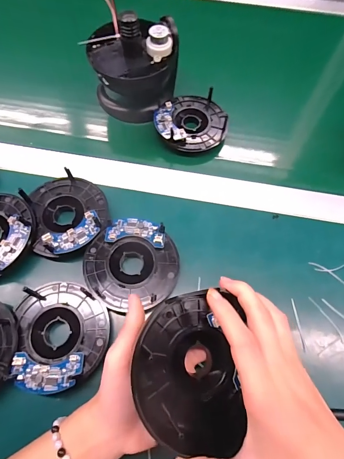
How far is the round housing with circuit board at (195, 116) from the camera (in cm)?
41.7
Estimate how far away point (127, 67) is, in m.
0.36
